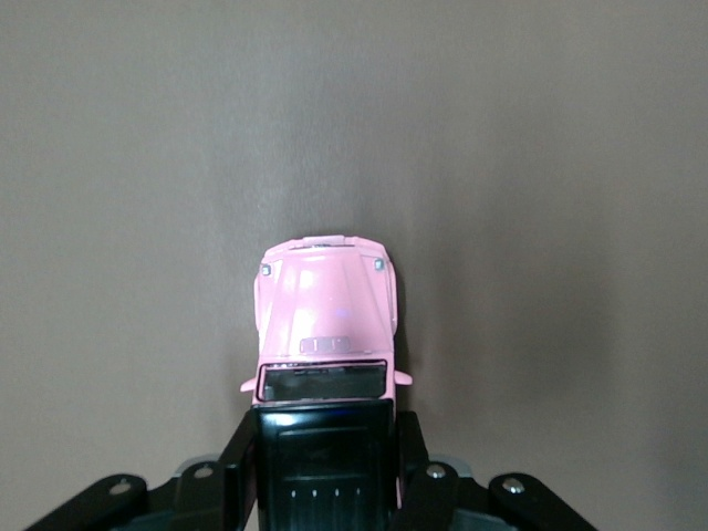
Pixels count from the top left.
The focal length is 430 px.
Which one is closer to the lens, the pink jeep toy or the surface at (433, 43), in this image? pink jeep toy
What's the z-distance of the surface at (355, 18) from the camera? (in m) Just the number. 0.161
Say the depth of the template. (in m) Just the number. Can't see any template
